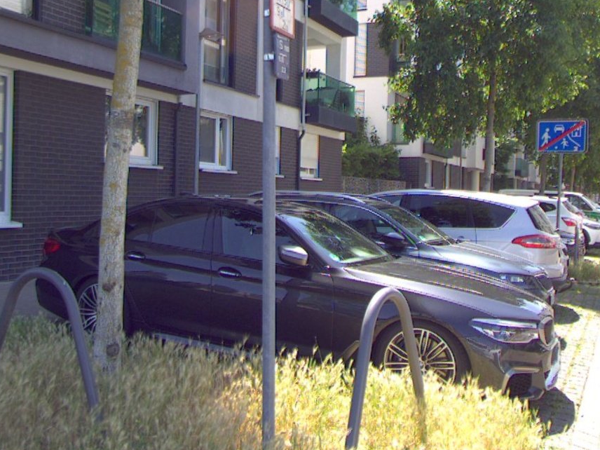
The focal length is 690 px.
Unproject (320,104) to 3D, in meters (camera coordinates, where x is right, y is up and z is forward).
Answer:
(0.53, 3.19, 18.88)

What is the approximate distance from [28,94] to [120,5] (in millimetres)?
6827

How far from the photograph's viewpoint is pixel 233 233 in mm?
7534

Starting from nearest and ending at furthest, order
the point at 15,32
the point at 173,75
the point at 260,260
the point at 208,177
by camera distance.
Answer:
the point at 260,260 < the point at 15,32 < the point at 173,75 < the point at 208,177

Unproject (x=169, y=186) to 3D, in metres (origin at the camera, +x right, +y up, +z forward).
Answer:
(-2.62, 0.76, 13.69)

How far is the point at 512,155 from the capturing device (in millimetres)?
58733

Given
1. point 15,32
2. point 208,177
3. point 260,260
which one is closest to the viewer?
point 260,260

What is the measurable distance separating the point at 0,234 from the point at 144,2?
22.2ft

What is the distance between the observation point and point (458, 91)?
1484cm

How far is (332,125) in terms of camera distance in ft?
69.6

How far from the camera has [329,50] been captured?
21491mm

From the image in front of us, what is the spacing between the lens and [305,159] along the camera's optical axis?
19.8 meters

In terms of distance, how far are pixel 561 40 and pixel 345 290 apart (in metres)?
9.62

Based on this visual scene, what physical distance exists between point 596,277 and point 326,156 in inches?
372

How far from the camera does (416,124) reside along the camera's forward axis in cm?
1702

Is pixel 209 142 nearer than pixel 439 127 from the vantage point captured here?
Yes

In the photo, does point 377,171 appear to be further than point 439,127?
Yes

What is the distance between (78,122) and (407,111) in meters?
8.61

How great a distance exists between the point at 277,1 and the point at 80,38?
320 inches

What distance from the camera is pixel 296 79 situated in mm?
18793

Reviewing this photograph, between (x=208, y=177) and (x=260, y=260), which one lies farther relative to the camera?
(x=208, y=177)

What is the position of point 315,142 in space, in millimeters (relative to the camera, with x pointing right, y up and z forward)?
(421, 2353, 20373)

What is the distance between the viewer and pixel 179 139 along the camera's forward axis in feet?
45.6
